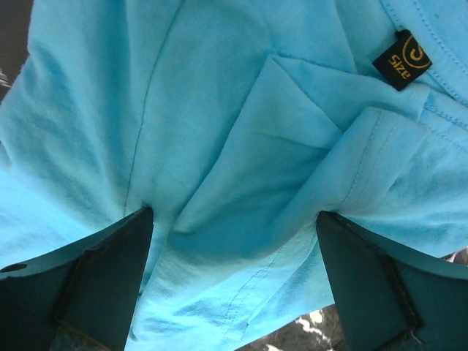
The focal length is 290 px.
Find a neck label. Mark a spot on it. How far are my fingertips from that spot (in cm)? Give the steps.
Where the fingertips would meet: pixel (233, 216), depth ≈ 14.9 cm
Neck label: pixel (401, 60), depth ≈ 10.9 cm
Forward = object depth - fingertip depth = 10.9 - 14.9 = -4.0 cm
Right of the fingertips ≈ 6.5 cm
Down from the fingertips ≈ -6.5 cm
Straight-line distance = √(forward² + right² + down²) = √((-4.0)² + 6.5² + (-6.5)²) = 10.0 cm
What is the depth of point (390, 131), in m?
0.116
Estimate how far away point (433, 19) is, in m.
0.104
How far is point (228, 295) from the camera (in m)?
0.162
